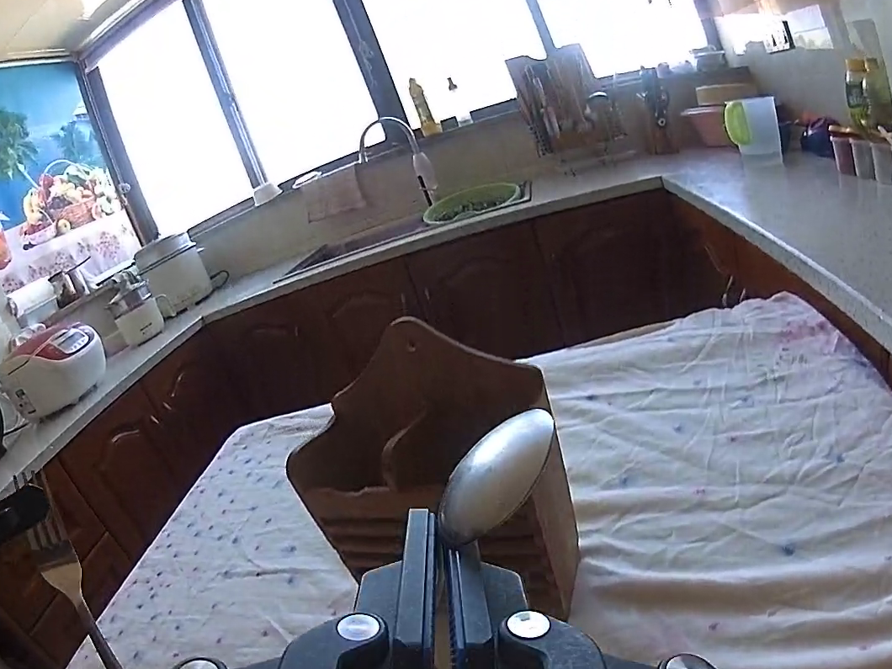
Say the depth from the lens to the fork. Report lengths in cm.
19.3
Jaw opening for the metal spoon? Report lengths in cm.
1.7
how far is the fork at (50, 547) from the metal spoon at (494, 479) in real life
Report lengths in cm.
22.3
